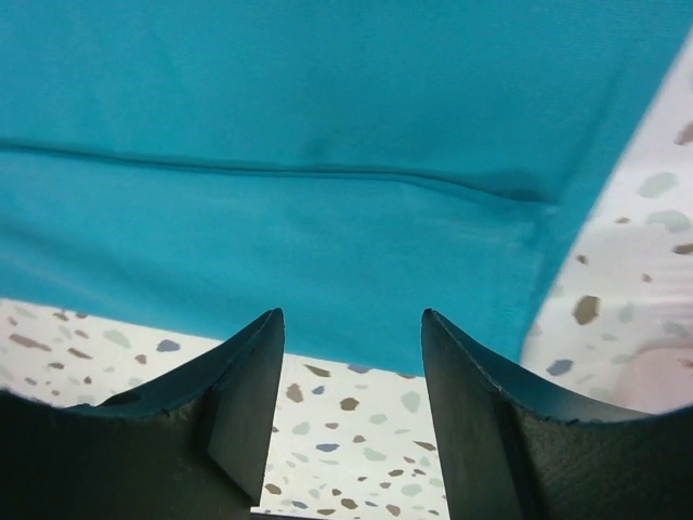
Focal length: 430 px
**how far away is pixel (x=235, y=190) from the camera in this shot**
21.4 centimeters

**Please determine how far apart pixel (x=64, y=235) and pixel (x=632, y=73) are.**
29.6 centimeters

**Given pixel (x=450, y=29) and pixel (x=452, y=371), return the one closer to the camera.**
pixel (x=452, y=371)

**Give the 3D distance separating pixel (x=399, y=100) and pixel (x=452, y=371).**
12.2 centimeters

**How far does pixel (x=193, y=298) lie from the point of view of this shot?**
26.1 centimeters

